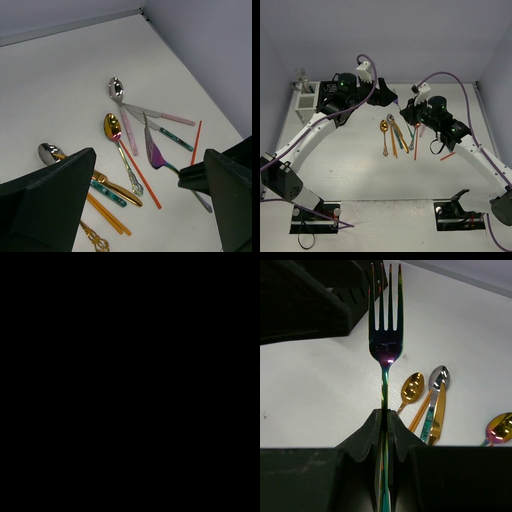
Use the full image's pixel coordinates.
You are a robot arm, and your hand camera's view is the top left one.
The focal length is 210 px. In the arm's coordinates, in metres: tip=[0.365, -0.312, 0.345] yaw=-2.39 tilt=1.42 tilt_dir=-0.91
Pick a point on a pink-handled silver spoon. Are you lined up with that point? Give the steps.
Pink-handled silver spoon: at (116, 89)
Where the gripper would land if lowered straight down: (75, 208)
Error right in the image: about 0.040 m
Error up in the image: about 0.284 m
Image right, in the arm's axes = (cos(yaw), sin(yaw)) = (cos(-2.39), sin(-2.39)) = (-0.731, -0.683)
Image up, in the arm's axes = (-sin(yaw), cos(yaw)) = (0.683, -0.731)
Move = error right * image right + error up * image up = 0.040 * (-0.731, -0.683) + 0.284 * (0.683, -0.731) = (0.165, -0.235) m
Target = tip + move = (0.365, -0.312) + (0.165, -0.235) = (0.530, -0.547) m
Distance to move = sqrt(0.165^2 + (-0.235)^2) = 0.287 m
Lined up (within 0.02 m)? 0.287 >= 0.02, so no
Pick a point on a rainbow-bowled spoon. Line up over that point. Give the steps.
Rainbow-bowled spoon: at (113, 127)
Where the gripper would land if lowered straight down: (75, 208)
Error right in the image: about 0.045 m
Error up in the image: about 0.174 m
Image right, in the arm's axes = (cos(yaw), sin(yaw)) = (cos(-2.39), sin(-2.39)) = (-0.731, -0.683)
Image up, in the arm's axes = (-sin(yaw), cos(yaw)) = (0.683, -0.731)
Move = error right * image right + error up * image up = 0.045 * (-0.731, -0.683) + 0.174 * (0.683, -0.731) = (0.086, -0.158) m
Target = tip + move = (0.365, -0.312) + (0.086, -0.158) = (0.451, -0.470) m
Distance to move = sqrt(0.086^2 + (-0.158)^2) = 0.180 m
Already lined up (within 0.02 m)? 0.180 >= 0.02, so no
